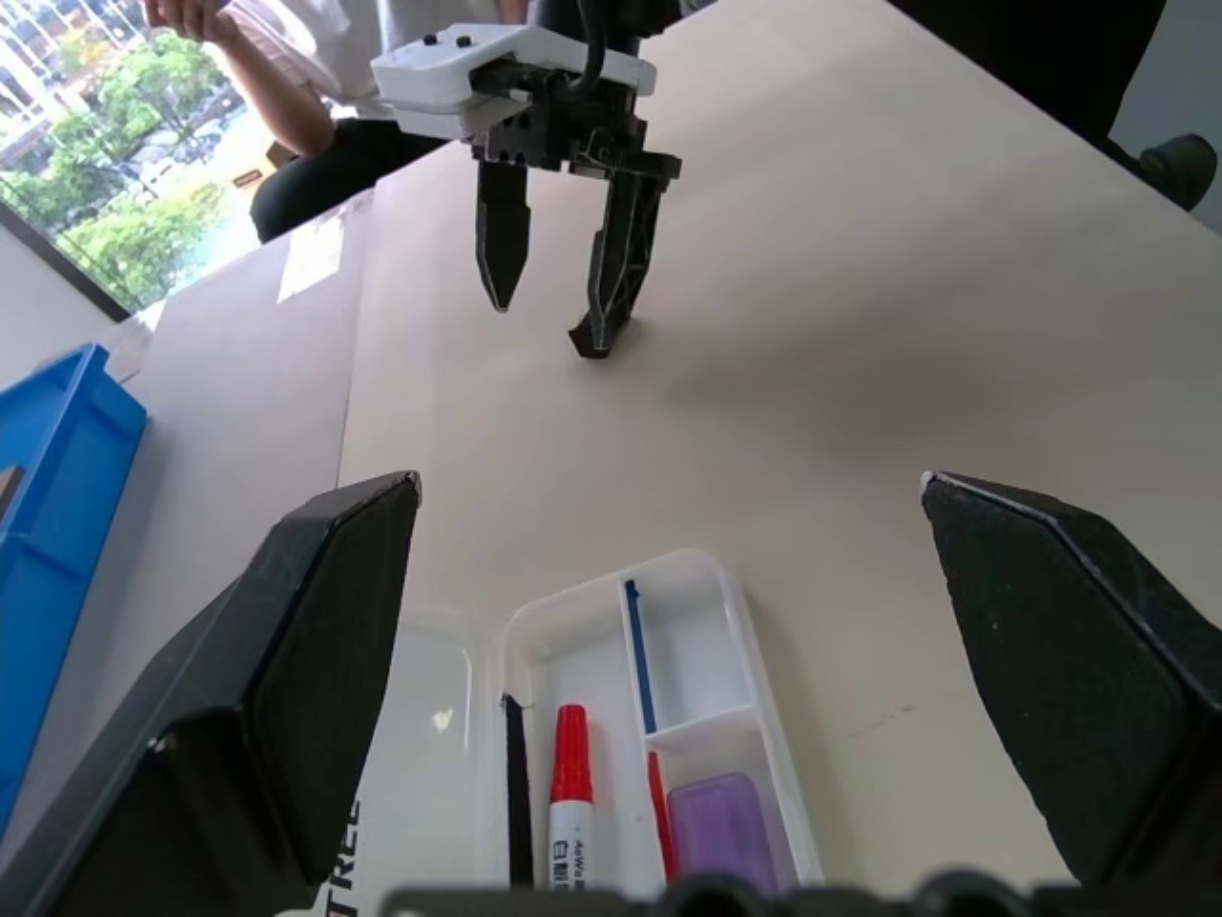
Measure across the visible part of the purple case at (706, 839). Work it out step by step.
True size ~ 2.5 cm
Edges: (674, 846), (764, 828)
Size in the image = sqrt((764 - 674)**2 + (846 - 828)**2) = 92 px
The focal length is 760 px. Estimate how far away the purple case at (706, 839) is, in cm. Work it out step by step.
Depth = focal length * true size / size in the image = 760 * 2.5 / 92 = 20.7 cm
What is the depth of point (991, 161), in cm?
34.2
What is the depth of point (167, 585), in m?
0.425
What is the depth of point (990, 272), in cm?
30.1
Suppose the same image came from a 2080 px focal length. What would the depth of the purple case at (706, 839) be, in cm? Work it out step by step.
Depth = focal length * true size / size in the image = 2080 * 2.5 / 92 = 56.5 cm
